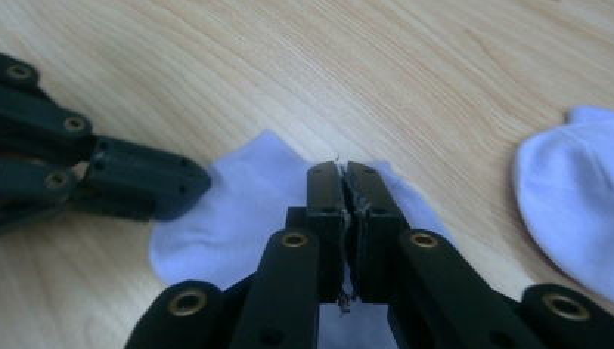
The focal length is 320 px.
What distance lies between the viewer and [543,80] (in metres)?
0.163

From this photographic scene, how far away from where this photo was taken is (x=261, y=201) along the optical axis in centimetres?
12.8

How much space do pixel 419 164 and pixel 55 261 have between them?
158mm

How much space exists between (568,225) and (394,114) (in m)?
0.083

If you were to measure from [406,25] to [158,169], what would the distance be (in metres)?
0.151

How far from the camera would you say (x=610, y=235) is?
0.115 meters

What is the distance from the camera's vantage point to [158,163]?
113mm

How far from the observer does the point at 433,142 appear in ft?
0.489

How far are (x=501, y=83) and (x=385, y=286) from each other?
0.138 m

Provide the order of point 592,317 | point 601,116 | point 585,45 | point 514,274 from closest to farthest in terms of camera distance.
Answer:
point 592,317
point 514,274
point 601,116
point 585,45

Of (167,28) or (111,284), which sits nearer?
(111,284)

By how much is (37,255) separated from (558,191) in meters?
0.212

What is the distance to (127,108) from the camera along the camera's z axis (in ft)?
0.521

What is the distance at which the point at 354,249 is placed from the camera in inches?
3.23

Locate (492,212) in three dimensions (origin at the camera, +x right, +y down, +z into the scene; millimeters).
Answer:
(79, 16, 135)

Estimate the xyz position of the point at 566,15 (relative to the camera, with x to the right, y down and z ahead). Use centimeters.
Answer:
(14.8, -9.1, 18.2)

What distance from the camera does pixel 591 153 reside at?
124mm

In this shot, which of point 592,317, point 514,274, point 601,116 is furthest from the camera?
point 601,116

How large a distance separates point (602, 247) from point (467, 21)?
132 millimetres

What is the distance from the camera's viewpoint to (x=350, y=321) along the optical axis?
0.306ft

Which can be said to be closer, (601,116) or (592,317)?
(592,317)

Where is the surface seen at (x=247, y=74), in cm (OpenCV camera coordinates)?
(-3.1, -5.2, 16.7)

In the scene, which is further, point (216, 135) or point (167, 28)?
point (167, 28)
